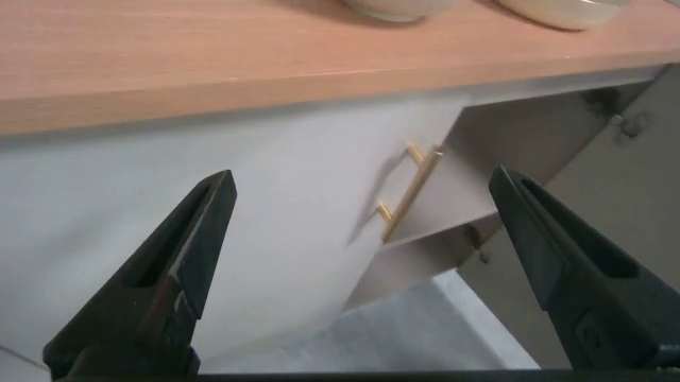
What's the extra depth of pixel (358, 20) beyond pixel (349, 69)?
2.9 cm, approximately.
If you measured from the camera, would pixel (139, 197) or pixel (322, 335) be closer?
pixel (139, 197)
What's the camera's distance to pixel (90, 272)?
26.4 cm or so.
